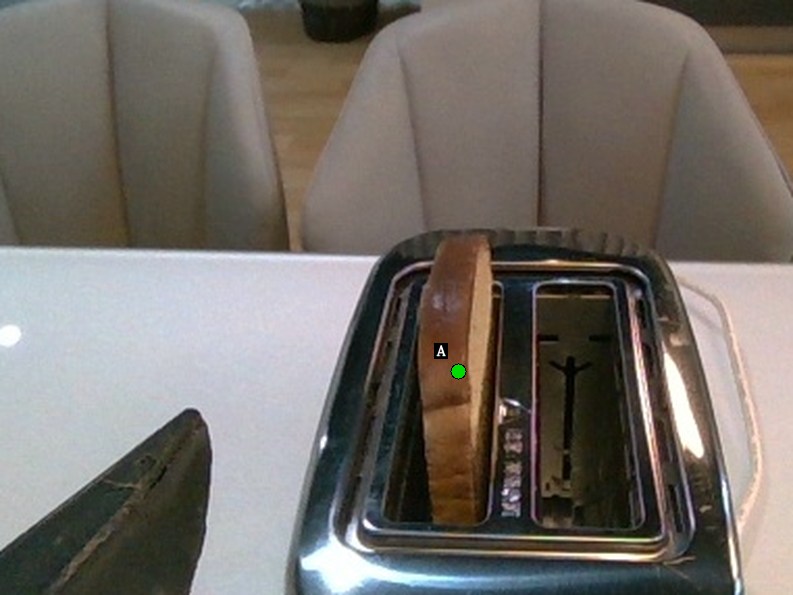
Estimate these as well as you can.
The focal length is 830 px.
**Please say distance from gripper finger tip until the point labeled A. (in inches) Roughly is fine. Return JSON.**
{"estimate_in": 8}

